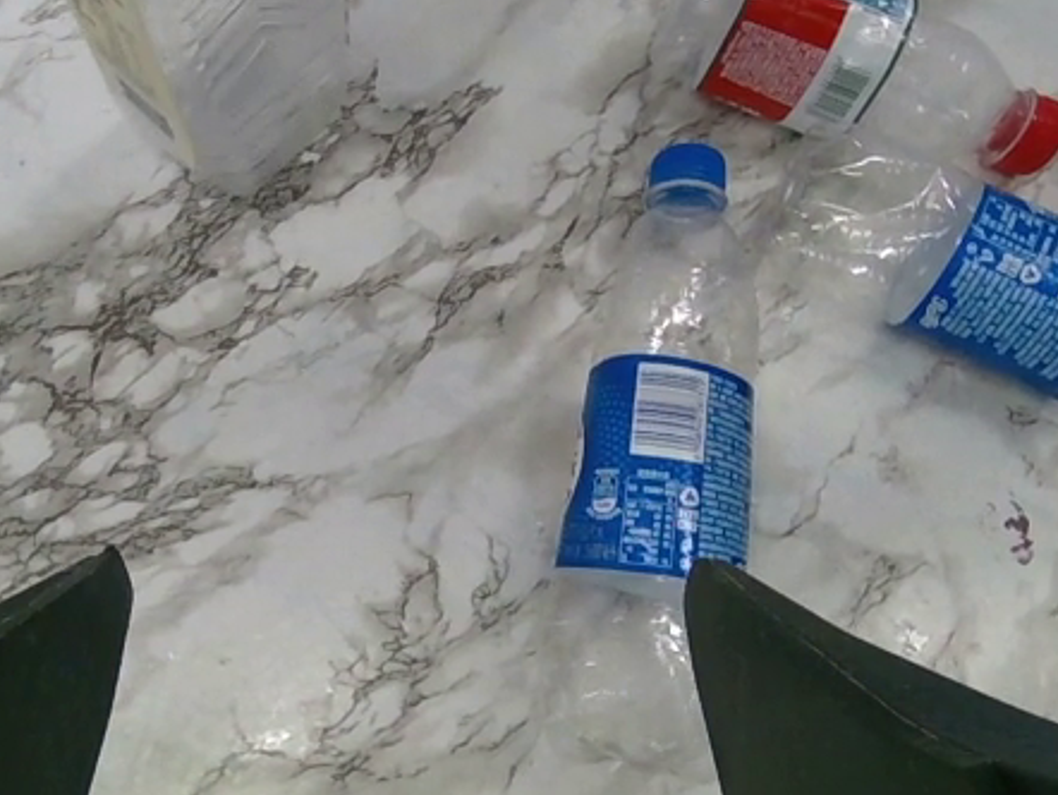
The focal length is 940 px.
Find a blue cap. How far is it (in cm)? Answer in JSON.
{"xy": [688, 173], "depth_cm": 35.9}
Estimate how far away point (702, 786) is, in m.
0.34
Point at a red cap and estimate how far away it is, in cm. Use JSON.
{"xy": [1032, 128], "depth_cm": 39.0}
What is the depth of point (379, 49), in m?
0.43
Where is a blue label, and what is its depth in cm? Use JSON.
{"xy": [661, 492], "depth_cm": 31.5}
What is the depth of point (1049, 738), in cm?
7.8
